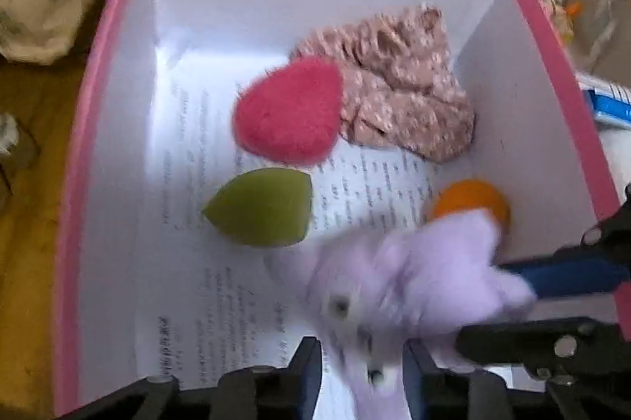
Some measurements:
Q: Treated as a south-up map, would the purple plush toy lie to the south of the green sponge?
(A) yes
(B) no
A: (B)
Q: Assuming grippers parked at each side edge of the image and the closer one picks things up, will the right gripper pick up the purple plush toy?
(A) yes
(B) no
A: (A)
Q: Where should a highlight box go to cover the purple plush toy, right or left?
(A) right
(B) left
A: (A)
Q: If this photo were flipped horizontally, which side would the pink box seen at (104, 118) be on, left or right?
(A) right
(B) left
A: (A)
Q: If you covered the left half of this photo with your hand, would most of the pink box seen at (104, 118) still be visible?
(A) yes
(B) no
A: (B)
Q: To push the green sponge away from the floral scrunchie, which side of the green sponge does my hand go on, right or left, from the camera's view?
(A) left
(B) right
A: (B)
